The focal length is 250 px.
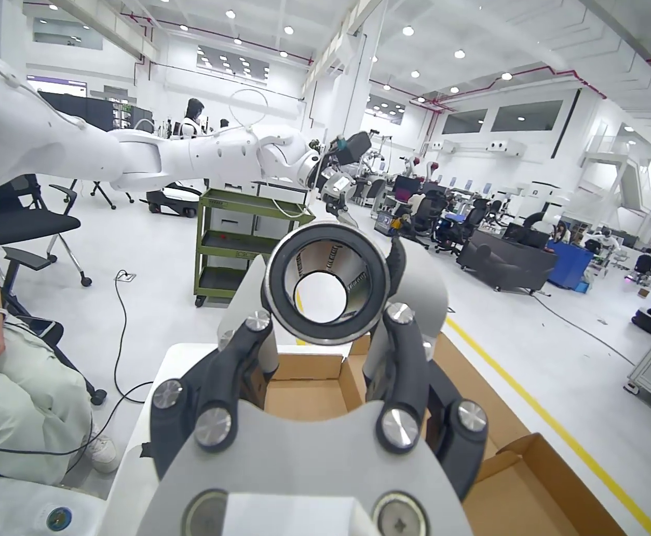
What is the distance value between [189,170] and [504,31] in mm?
5025

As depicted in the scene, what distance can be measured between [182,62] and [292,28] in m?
2.856

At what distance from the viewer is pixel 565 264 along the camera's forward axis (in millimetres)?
3466

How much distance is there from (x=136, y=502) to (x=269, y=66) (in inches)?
297.90

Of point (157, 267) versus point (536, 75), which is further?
point (536, 75)

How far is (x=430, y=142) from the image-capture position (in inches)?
236.08

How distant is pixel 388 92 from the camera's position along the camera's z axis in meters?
5.643

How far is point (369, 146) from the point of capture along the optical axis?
16.98 inches

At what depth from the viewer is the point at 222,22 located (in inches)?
188.64

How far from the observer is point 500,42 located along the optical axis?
349.0cm

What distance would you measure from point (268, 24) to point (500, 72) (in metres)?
4.718

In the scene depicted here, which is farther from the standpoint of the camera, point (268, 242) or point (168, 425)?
point (268, 242)

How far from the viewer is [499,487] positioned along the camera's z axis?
336 millimetres

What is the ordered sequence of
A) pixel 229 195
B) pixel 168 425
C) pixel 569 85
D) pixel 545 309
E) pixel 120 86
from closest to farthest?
1. pixel 168 425
2. pixel 229 195
3. pixel 545 309
4. pixel 569 85
5. pixel 120 86

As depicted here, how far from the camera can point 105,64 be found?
482.3 cm

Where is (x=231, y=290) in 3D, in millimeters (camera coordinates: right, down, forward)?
(-664, 152, 1709)

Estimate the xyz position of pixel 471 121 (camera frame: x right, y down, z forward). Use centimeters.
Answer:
(351.4, -354.3, 572.3)

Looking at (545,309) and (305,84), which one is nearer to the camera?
(545,309)

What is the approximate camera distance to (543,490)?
310 millimetres

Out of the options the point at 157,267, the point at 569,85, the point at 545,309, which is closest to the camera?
the point at 157,267

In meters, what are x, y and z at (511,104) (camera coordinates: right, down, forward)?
(4.003, -3.519, 4.977)

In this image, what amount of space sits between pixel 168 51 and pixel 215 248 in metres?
6.899

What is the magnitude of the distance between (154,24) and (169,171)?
7799 millimetres
